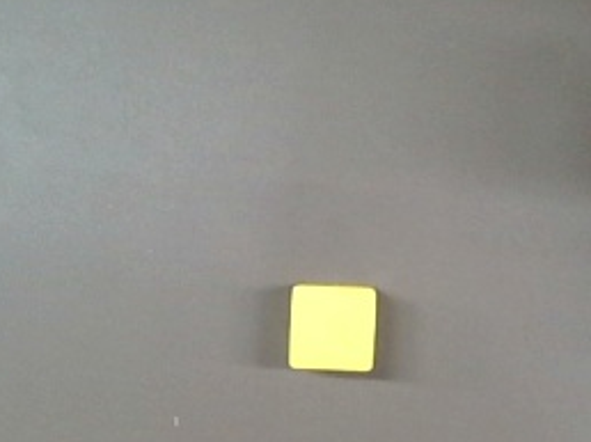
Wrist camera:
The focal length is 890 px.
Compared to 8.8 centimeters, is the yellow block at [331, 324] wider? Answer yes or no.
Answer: no
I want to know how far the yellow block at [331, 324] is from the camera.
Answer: 52.3 centimeters
